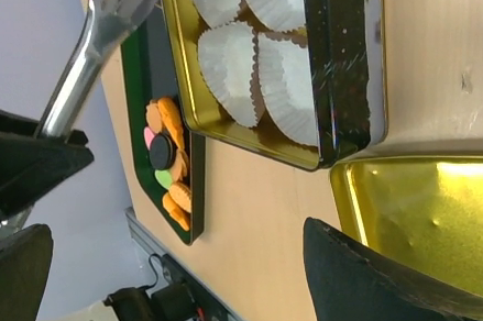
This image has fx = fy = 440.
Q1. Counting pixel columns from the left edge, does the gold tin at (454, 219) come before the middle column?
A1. no

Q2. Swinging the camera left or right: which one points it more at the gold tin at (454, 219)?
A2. right

